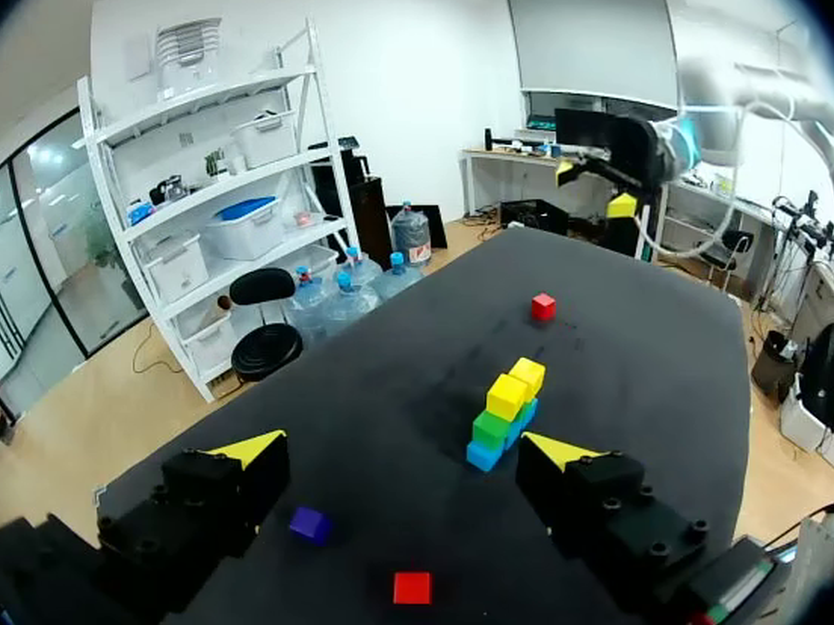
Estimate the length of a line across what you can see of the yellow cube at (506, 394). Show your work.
True size ≈ 4.0 cm
Edges: (496, 416), (514, 379)
Apparent size = sqrt((514 - 496)^2 + (416 - 379)^2) = 41 px
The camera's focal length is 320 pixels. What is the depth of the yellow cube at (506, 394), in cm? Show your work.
Distance from the camera = focal length * true size / apparent size = 320 * 4.0 / 41 = 31.2 cm
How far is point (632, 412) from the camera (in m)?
0.323
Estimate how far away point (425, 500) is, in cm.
29.5
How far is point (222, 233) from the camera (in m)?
1.317
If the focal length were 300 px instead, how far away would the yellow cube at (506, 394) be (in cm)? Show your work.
Distance from the camera = focal length * true size / apparent size = 300 * 4.0 / 41 = 29.3 cm
